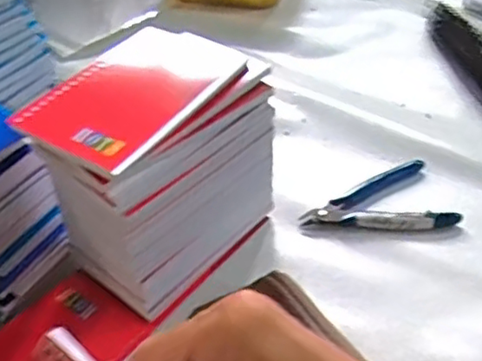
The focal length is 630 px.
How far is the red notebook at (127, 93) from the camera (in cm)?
39.1
